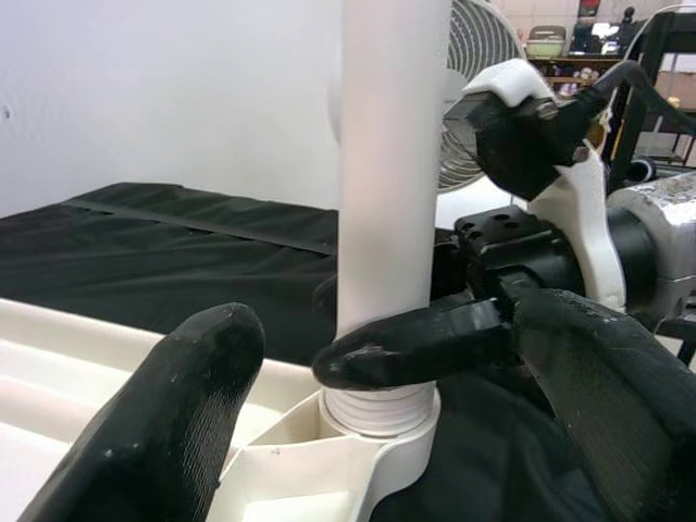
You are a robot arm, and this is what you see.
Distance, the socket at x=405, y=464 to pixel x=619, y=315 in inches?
5.4
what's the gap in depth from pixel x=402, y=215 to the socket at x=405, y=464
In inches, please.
1.3
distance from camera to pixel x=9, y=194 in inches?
19.4
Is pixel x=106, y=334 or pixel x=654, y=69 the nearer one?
pixel x=106, y=334
